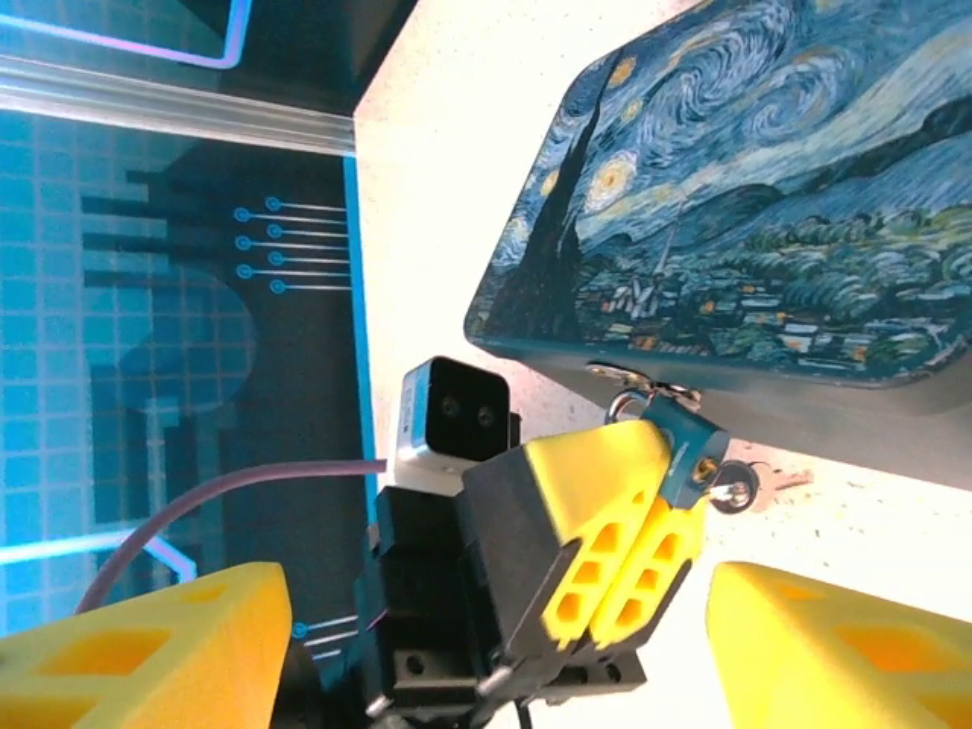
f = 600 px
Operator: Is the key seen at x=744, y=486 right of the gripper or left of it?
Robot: right
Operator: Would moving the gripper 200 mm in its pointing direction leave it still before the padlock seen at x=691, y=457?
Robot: no
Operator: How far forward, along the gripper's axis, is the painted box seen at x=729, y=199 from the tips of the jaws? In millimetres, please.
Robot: 93 mm
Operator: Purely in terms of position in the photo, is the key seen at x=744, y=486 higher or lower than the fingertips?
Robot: higher
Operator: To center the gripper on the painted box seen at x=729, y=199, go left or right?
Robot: right
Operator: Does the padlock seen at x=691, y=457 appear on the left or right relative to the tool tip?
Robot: right
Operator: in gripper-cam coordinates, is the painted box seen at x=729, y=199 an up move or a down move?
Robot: up
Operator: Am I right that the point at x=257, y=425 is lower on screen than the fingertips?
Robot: no
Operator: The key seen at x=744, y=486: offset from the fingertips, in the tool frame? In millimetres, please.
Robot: right: 111 mm; down: 89 mm; forward: 143 mm
